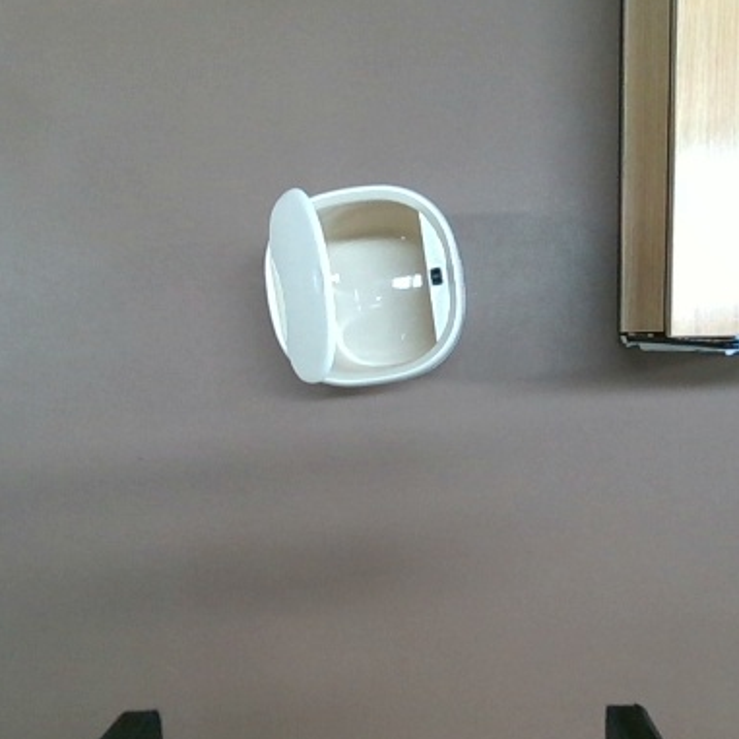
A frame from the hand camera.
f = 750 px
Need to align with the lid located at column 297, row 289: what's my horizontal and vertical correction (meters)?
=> To line the gripper up with the lid located at column 297, row 289, it should move 0.083 m to the left and 0.109 m up.
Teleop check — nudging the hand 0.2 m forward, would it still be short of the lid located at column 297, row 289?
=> Yes.
